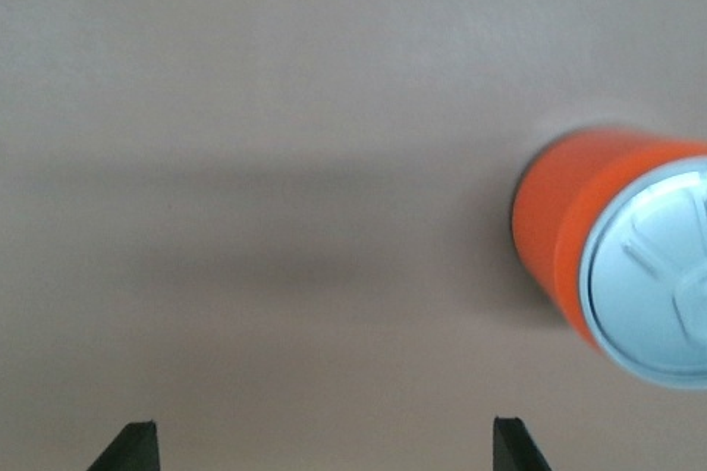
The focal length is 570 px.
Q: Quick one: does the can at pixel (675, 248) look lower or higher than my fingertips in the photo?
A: higher
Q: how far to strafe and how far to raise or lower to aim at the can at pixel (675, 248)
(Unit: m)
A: right by 0.22; up by 0.02
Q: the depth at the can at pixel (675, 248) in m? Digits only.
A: 0.38
